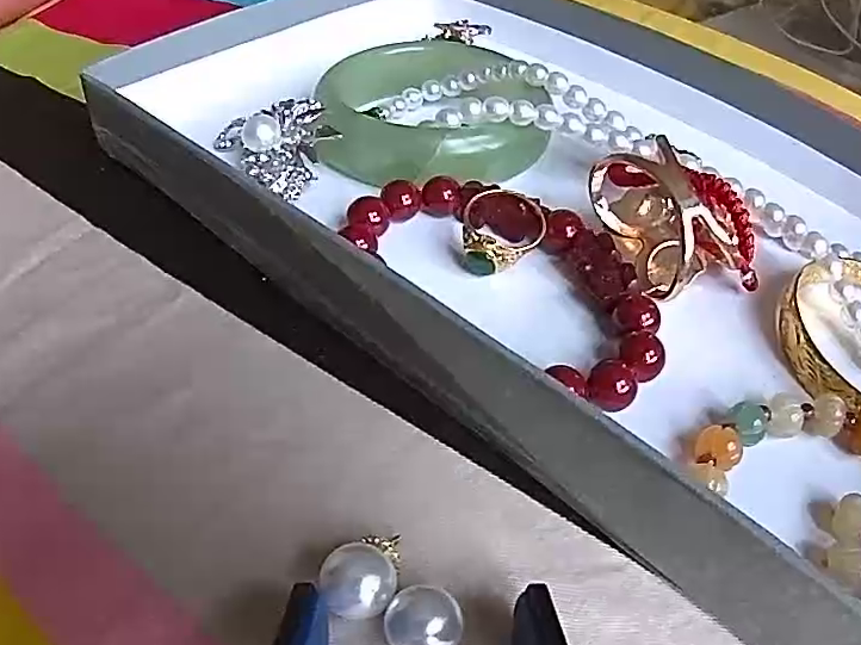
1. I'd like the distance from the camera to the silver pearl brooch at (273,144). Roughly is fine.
0.20 m
